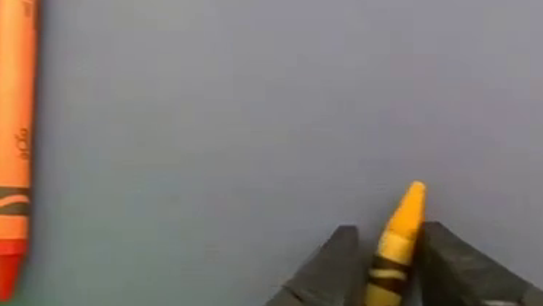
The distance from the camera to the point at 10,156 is 11.5 cm.
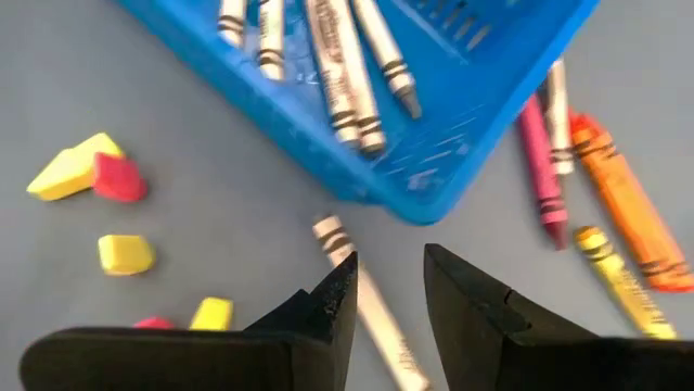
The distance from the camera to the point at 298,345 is 4.0 cm.
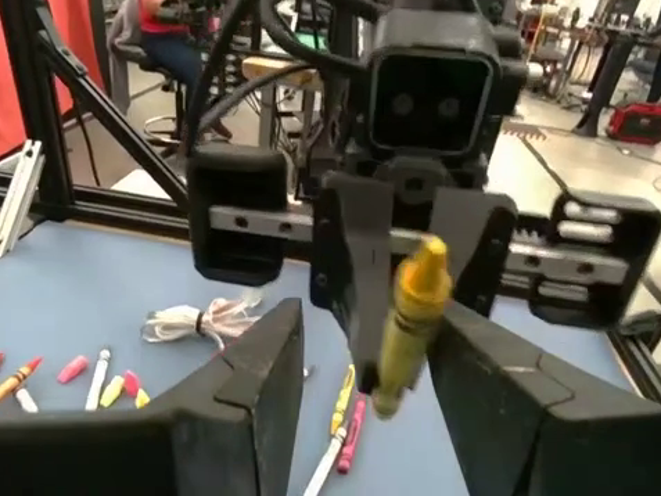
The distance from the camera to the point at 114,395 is 37.0 cm.
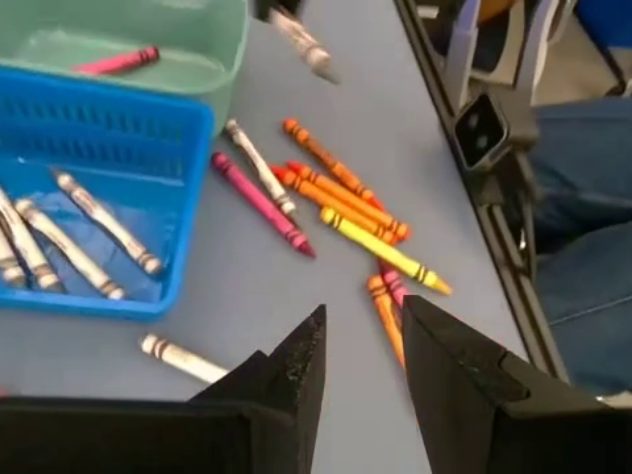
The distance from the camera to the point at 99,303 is 16.1 cm.
